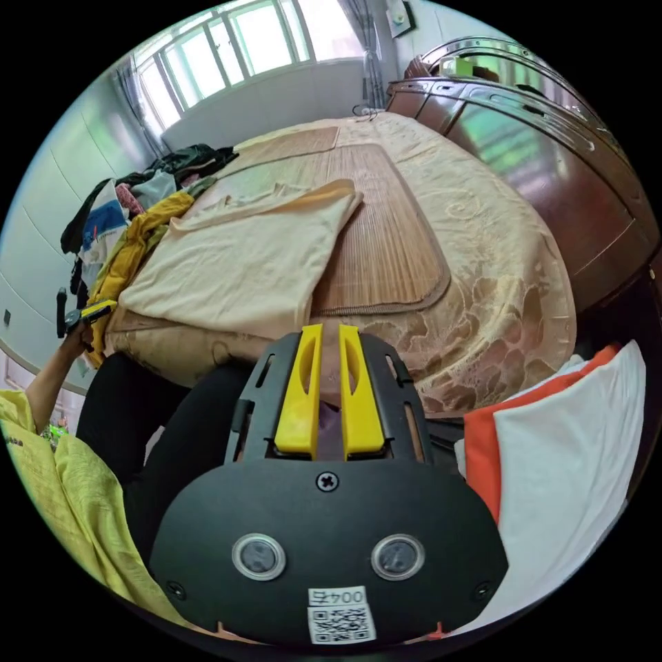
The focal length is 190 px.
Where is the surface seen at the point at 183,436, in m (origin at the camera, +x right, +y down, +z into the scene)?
(-0.218, 0.152, 0.212)

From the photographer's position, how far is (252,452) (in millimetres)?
56

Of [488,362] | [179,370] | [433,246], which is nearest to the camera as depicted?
[488,362]

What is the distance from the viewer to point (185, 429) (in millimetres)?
219

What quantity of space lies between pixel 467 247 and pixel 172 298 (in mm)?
622

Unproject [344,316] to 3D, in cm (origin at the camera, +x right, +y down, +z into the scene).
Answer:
(2.1, -2.6, 27.4)

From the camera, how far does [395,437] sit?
0.200ft

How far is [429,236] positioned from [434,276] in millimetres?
103

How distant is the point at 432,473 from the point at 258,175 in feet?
3.093

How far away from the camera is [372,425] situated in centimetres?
6.5

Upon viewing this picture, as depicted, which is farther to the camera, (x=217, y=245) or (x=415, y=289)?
(x=217, y=245)

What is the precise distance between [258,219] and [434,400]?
541 mm

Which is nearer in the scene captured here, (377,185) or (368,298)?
(368,298)

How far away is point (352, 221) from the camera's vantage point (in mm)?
362

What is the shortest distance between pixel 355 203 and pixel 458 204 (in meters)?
0.229

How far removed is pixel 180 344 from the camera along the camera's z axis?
12.89 inches

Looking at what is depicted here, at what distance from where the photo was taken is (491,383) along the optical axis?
0.220 meters

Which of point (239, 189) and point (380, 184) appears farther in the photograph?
point (239, 189)

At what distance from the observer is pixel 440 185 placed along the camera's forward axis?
0.339 meters

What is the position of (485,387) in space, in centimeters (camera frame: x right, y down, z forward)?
(23.1, 7.9, 22.4)

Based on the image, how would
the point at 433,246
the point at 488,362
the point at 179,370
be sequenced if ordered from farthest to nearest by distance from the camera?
the point at 179,370 > the point at 433,246 > the point at 488,362

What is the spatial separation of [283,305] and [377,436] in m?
0.239

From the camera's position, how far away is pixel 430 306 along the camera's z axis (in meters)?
0.250
